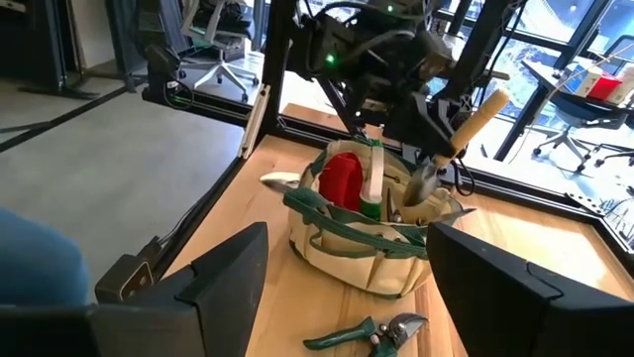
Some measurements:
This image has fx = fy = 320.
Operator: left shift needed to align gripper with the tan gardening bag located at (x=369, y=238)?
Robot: no
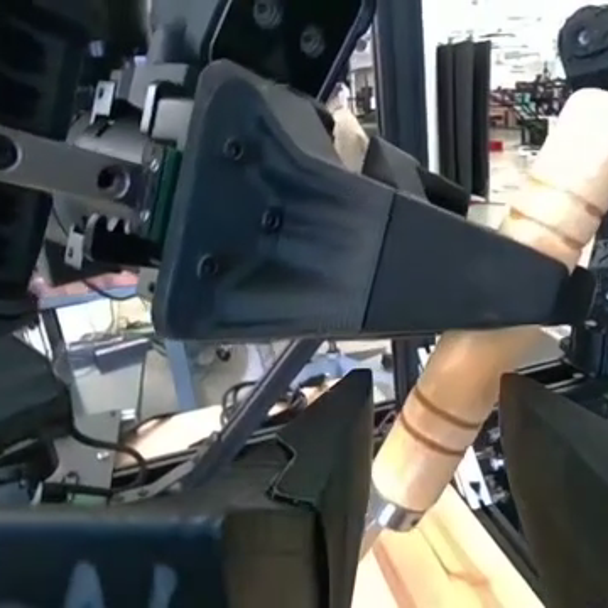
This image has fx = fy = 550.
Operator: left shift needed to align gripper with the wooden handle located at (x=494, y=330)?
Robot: no
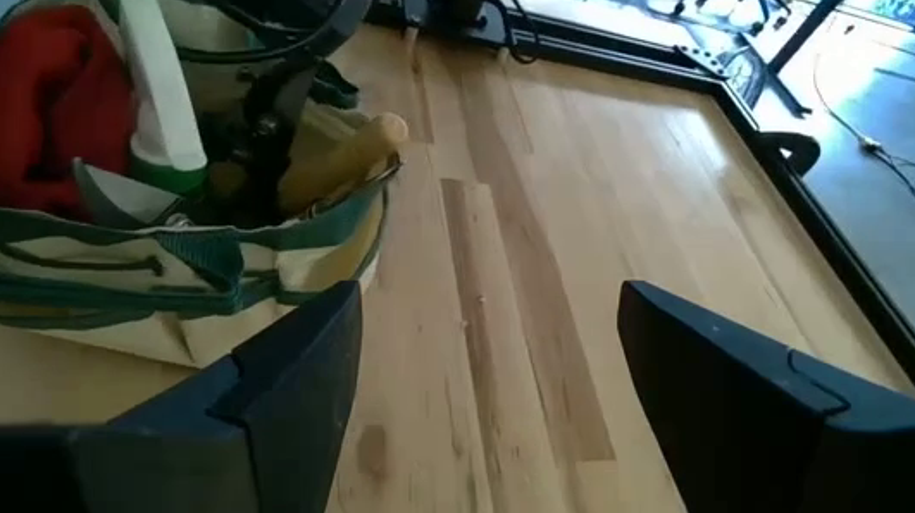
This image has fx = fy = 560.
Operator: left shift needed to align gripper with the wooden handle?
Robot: yes
